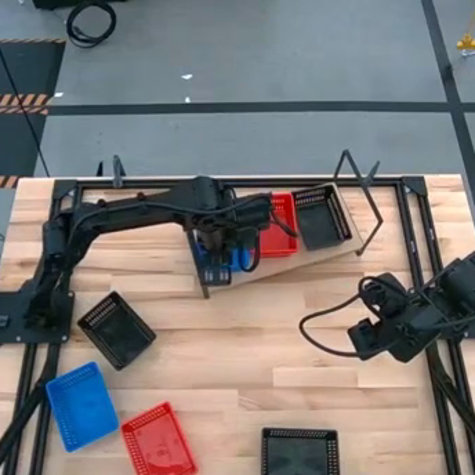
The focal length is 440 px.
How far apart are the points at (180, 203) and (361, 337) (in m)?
0.351
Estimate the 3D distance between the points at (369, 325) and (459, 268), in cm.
17.0
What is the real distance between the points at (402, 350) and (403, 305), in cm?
9.8
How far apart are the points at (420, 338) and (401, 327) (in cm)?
2.8
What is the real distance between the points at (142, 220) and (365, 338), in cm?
39.5
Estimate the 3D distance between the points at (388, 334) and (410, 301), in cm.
9.6
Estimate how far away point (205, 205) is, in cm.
67.8
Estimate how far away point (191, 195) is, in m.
0.688
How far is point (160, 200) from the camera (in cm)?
69.2
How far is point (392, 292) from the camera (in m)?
0.718
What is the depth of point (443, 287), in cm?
61.0
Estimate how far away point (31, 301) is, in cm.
87.9
